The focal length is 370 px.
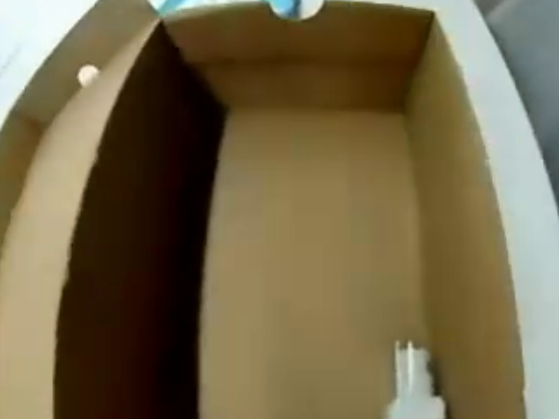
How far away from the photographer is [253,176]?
234mm

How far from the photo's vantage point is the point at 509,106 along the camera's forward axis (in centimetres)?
26.0

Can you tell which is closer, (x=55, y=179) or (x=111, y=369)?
(x=111, y=369)

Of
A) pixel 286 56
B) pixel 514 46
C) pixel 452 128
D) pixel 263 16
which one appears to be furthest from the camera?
pixel 514 46

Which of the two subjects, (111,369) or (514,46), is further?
(514,46)

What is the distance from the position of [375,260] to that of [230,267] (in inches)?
3.23

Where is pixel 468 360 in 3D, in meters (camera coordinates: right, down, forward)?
(0.076, 0.059, 0.126)

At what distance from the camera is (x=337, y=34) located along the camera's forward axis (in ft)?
0.648

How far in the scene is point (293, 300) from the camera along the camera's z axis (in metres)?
0.195

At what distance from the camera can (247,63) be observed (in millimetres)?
222

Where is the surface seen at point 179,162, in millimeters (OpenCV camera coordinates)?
(-60, -30, 218)

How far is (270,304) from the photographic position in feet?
0.639

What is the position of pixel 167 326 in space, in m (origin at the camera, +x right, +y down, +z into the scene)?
(-0.061, 0.059, 0.184)

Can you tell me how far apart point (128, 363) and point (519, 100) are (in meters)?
0.337

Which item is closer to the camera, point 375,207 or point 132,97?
point 132,97

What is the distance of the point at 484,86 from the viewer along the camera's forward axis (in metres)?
0.271

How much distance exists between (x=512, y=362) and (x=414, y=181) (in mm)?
145

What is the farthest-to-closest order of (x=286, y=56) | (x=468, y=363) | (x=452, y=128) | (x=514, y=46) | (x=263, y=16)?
(x=514, y=46) → (x=286, y=56) → (x=263, y=16) → (x=452, y=128) → (x=468, y=363)

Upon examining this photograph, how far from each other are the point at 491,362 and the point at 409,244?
0.102 metres

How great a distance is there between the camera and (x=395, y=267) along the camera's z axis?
199 mm

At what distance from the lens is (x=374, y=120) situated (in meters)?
0.250

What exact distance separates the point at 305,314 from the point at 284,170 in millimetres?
91

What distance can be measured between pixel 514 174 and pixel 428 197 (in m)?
0.091
